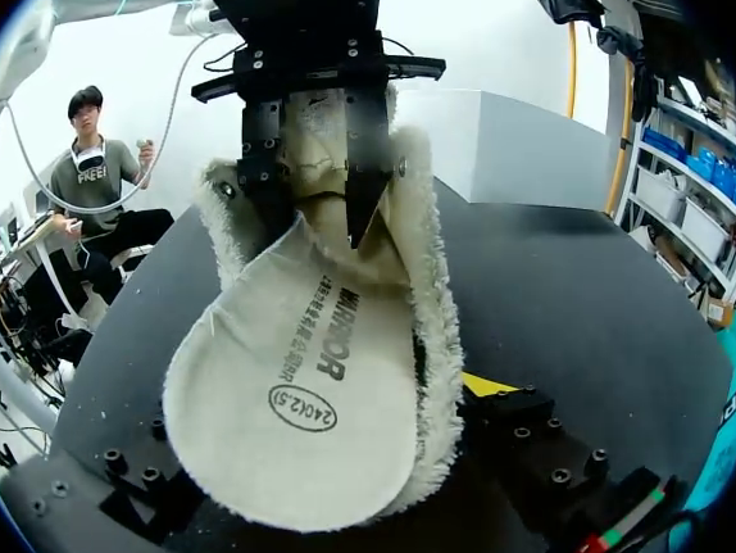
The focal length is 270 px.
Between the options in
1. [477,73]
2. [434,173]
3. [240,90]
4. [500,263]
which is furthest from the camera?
[477,73]

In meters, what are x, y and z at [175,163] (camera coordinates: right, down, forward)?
(-1.144, -0.684, 1.205)

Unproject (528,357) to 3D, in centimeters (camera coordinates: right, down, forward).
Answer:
(9.4, 4.6, 13.2)

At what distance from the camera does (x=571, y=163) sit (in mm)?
290

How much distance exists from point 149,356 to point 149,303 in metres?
0.061

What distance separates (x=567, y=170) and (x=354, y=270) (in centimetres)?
37.7

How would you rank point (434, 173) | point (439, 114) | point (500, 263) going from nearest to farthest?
point (500, 263), point (439, 114), point (434, 173)

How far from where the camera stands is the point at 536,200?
32.5 centimetres

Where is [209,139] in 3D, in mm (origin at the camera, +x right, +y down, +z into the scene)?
(-870, -769, 1169)

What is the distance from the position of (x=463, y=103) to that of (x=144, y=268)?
40.4cm

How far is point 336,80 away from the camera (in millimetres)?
112

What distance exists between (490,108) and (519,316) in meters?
0.233

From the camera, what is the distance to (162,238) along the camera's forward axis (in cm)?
25.7

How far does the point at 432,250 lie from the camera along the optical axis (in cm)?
9.6

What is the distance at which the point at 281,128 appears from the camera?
12.1 centimetres

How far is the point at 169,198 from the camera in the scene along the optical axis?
1332mm

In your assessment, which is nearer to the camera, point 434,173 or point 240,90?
point 240,90

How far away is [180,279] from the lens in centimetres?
19.0

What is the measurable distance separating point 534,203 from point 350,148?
0.326 m

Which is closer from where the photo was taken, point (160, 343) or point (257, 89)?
point (257, 89)

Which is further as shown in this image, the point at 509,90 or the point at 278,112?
the point at 509,90

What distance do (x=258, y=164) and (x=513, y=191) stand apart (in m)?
0.321

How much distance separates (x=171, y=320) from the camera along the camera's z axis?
6.01 inches
